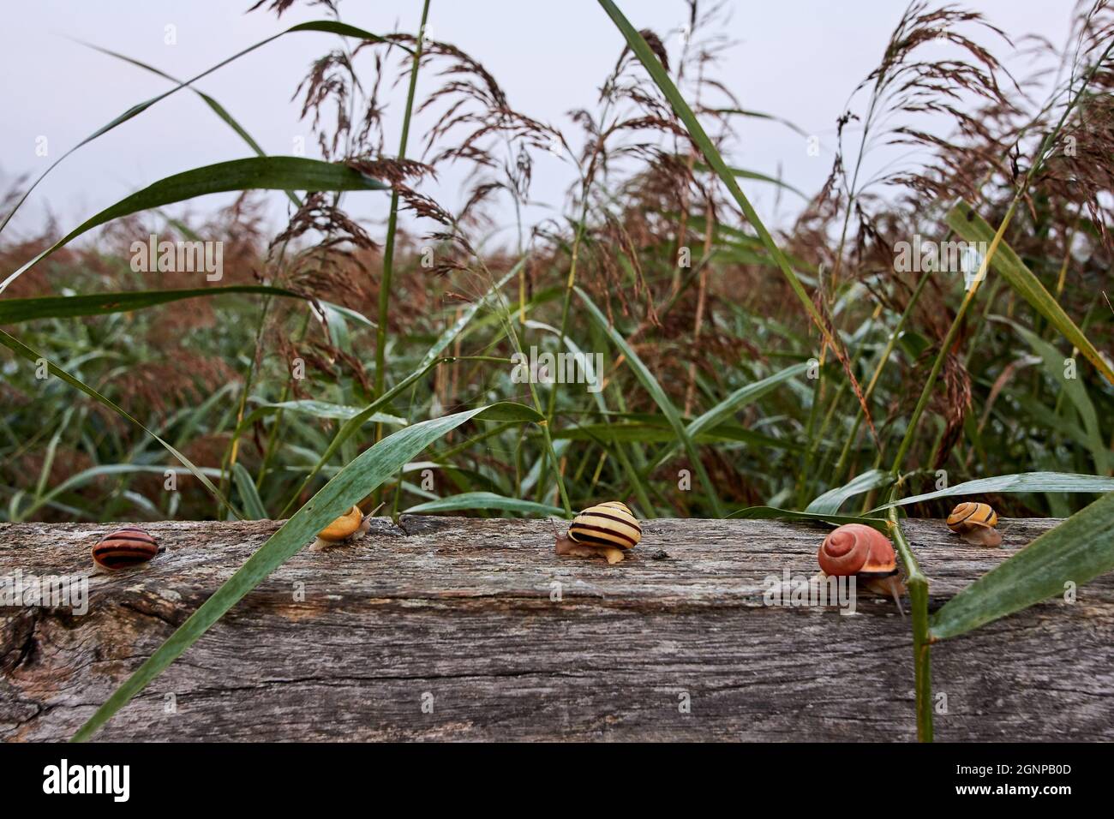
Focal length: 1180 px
If I'm looking through this camera, how far away is the blade of grass on wood near (300, 537)? (in cm)
Answer:
29.4 cm
How long would a straight line from the blade of grass on wood near (300, 537) to the orange snail shell near (857, 552) be? (in cm)
Answer:
14.9 cm
What's the z-distance of the orange snail shell near (857, 552) from the camera? (in cm)
Answer:
32.2 cm
Tell me if the spot at pixel (1058, 558) is farther away than the spot at pixel (595, 624). Reply YES or NO.
Answer:
NO
